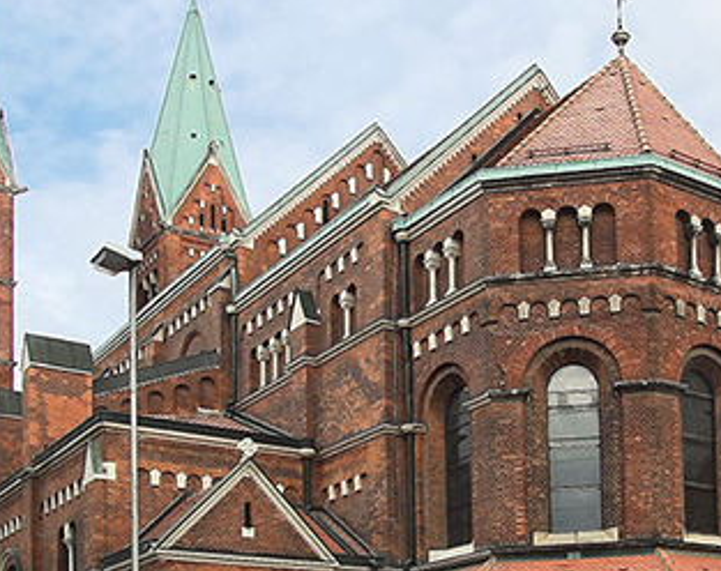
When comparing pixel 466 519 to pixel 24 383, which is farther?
pixel 24 383

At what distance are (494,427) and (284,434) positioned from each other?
10151mm

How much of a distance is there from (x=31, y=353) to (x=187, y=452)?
9.21 metres

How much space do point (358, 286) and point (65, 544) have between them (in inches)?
437

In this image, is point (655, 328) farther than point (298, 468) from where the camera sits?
No

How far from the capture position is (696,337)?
3654cm

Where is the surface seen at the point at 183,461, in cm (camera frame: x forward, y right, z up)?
(4176, -493, -491)

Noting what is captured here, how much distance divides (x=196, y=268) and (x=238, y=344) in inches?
220

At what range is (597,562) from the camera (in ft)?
112

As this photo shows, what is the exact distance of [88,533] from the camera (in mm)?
39995

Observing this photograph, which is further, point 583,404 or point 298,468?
point 298,468

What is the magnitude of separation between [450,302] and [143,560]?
32.9 ft

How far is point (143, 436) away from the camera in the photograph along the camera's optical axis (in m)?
41.4

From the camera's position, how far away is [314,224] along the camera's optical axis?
51.7m

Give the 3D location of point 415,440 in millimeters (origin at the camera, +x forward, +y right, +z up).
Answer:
(39632, 1474, -4145)

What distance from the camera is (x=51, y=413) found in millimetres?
48069

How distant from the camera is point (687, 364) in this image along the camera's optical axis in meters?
36.6

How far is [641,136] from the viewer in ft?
122

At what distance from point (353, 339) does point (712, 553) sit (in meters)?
12.0

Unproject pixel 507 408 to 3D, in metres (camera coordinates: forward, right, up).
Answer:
(36.13, 3.59, -3.00)

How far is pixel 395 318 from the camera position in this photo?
4075cm
